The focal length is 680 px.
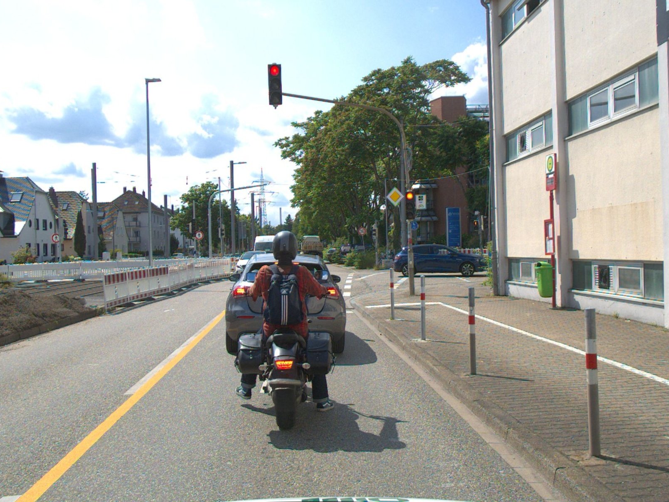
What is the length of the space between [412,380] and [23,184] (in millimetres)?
79365

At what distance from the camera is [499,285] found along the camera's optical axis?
62.6 ft

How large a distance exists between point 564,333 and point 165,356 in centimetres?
625

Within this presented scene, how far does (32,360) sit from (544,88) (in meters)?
12.2

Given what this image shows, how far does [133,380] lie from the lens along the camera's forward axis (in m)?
7.99

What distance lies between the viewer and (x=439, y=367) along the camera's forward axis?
836cm

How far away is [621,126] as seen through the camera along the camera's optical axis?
12297 mm

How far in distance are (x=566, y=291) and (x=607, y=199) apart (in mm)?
2509

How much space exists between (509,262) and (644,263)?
7303mm

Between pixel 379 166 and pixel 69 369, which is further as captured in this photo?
pixel 379 166

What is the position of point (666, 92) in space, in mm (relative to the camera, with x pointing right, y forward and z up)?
(5126, 10537, 2331)

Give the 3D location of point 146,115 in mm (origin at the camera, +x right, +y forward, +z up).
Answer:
(-8066, 28844, 5564)

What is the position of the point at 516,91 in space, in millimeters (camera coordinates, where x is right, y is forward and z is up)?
(4772, 17809, 3982)

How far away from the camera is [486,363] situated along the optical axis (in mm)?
8413

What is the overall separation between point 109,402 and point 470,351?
487cm

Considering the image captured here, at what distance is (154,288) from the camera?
919 inches

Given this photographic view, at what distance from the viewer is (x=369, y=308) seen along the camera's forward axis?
55.2 ft

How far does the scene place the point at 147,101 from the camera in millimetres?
28814

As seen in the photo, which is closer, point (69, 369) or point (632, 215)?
point (69, 369)

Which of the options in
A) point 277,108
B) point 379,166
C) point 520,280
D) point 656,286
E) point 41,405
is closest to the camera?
point 41,405

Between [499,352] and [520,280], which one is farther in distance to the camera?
[520,280]

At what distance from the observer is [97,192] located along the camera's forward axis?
5639 cm

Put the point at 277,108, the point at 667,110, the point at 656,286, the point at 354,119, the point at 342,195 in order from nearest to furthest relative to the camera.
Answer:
the point at 667,110, the point at 656,286, the point at 277,108, the point at 354,119, the point at 342,195
